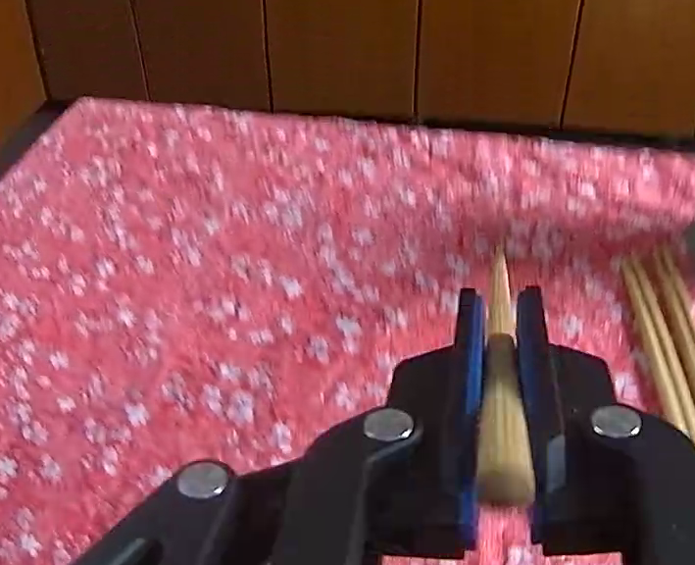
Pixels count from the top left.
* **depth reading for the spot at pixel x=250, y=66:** 143cm
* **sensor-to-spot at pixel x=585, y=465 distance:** 7cm
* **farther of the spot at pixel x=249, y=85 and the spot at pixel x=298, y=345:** the spot at pixel x=249, y=85
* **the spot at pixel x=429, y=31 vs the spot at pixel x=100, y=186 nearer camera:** the spot at pixel x=100, y=186
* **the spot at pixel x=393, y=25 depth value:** 129cm
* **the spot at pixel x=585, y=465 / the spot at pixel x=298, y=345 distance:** 22cm
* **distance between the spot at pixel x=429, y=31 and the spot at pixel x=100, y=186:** 110cm
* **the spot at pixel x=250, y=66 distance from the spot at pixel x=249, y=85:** 6cm
